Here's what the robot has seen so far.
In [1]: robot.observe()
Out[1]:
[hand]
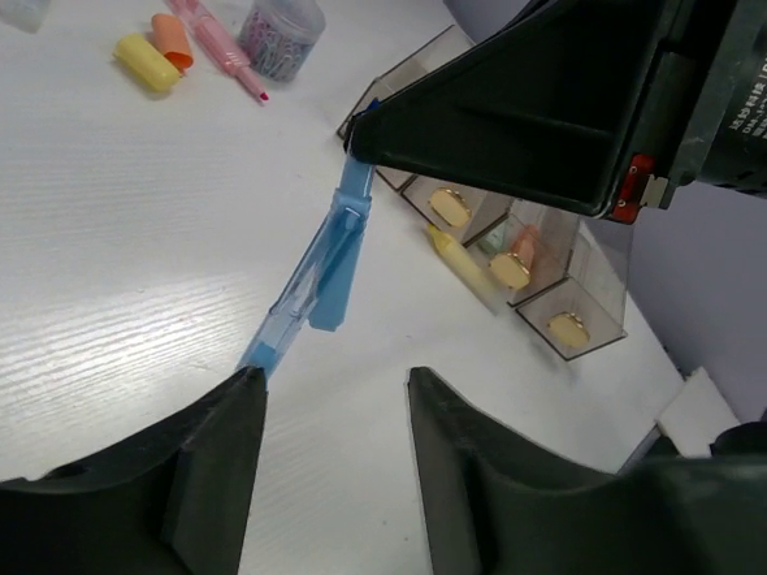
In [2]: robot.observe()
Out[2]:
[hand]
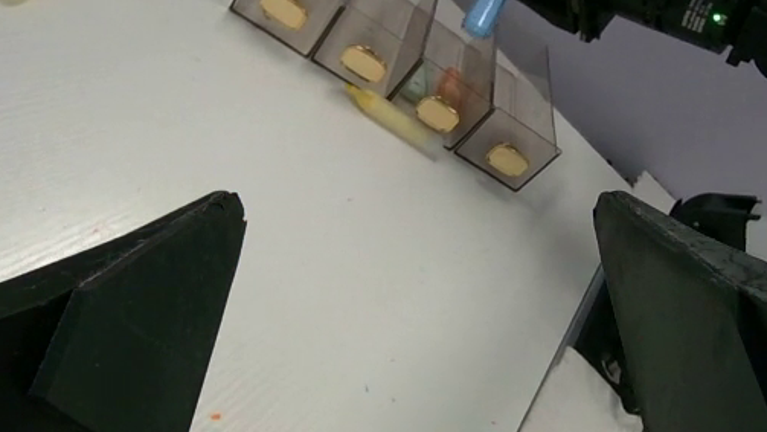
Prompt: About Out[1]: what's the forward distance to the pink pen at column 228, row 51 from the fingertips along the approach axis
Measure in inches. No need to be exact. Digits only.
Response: 13

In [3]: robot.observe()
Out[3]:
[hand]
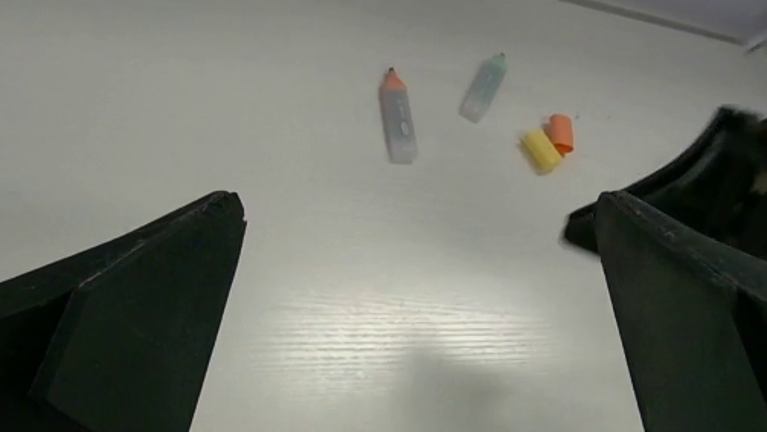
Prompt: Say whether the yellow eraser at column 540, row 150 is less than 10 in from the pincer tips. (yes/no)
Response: no

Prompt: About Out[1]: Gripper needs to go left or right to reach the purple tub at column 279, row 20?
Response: left

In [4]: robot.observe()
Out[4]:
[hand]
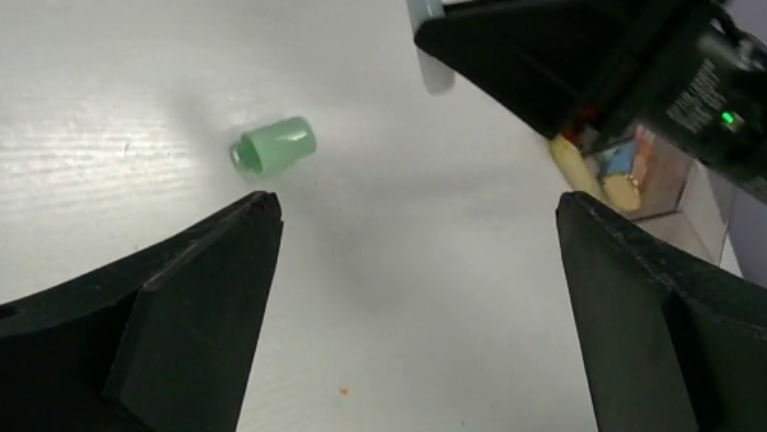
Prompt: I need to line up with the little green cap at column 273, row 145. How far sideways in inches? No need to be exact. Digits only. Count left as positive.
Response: +3

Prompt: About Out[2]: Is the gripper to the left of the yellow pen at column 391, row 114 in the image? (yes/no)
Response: no

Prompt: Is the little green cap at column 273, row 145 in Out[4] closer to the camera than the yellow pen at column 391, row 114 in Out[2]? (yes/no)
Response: yes

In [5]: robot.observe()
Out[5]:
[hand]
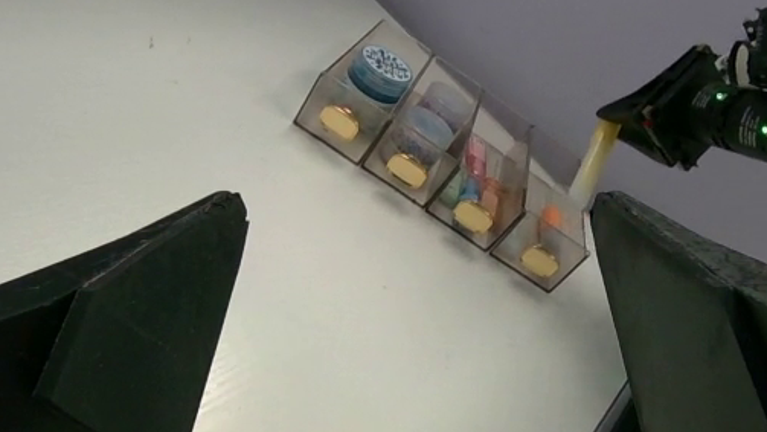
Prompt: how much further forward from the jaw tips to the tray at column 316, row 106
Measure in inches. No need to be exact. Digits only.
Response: 12

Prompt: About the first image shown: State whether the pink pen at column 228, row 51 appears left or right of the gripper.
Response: left

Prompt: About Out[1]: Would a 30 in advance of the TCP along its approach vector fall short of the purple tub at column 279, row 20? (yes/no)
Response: no

